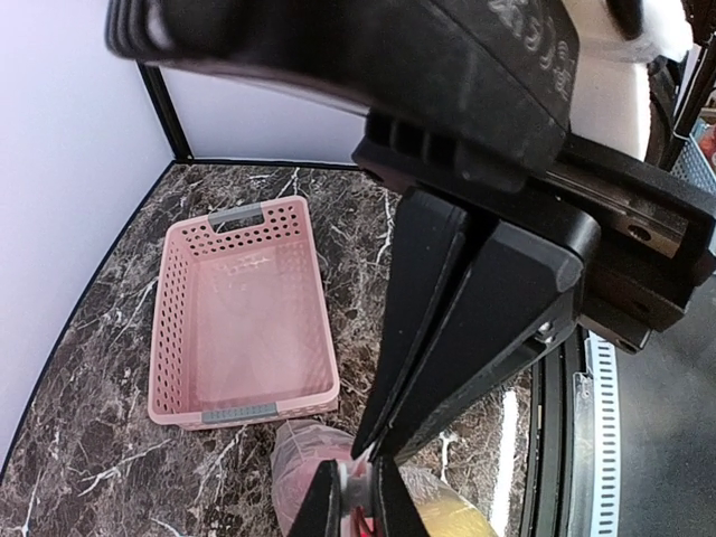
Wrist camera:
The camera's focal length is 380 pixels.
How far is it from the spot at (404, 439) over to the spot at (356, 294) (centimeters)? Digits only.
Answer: 42.8
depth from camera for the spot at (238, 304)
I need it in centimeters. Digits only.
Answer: 52.3
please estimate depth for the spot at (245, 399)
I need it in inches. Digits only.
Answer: 17.3
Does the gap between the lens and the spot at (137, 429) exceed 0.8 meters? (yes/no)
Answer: No.
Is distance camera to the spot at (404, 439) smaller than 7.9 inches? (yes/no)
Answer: Yes.
